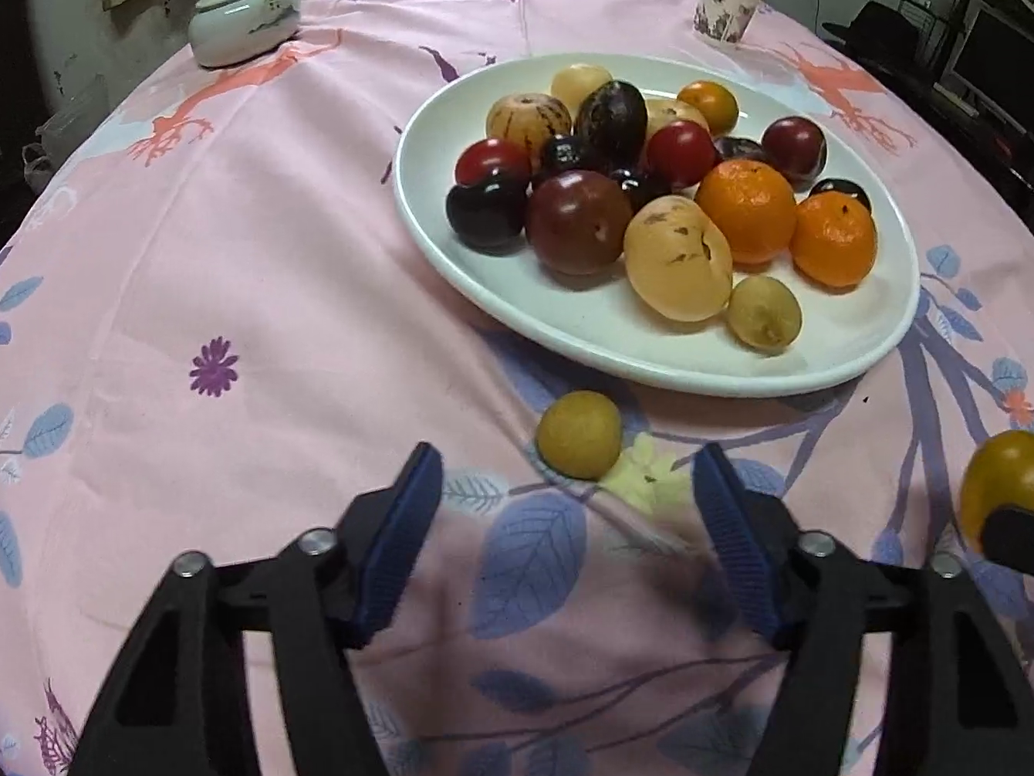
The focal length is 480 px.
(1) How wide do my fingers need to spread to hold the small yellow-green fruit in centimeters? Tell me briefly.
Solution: Somewhere near 2.5 cm.
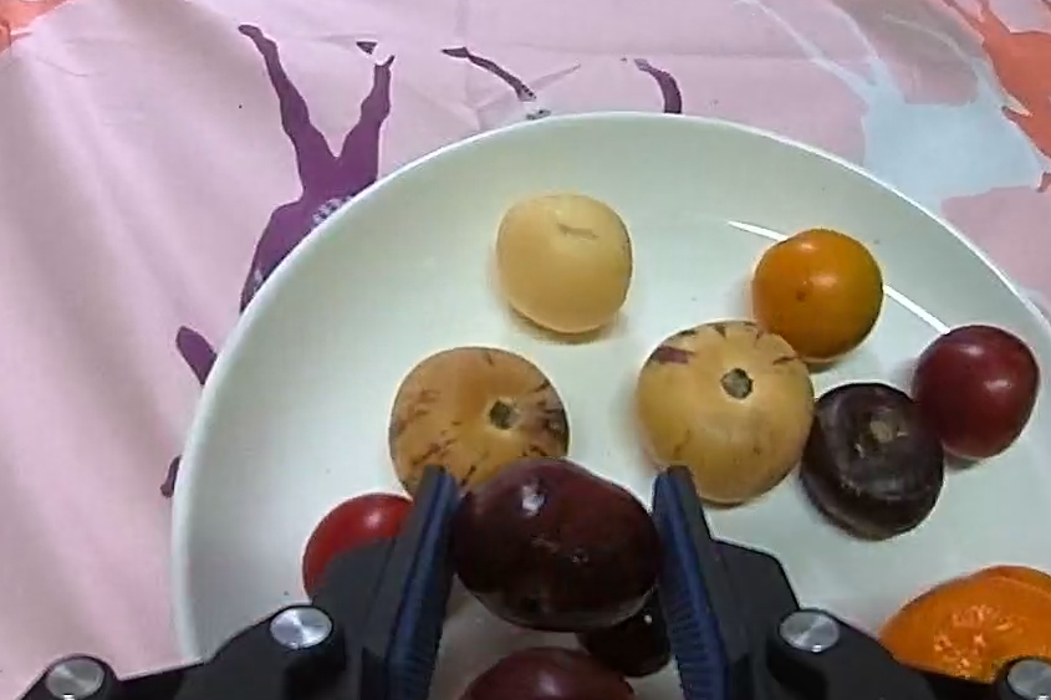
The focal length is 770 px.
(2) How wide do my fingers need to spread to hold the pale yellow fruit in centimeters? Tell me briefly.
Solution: Somewhere near 3.6 cm.
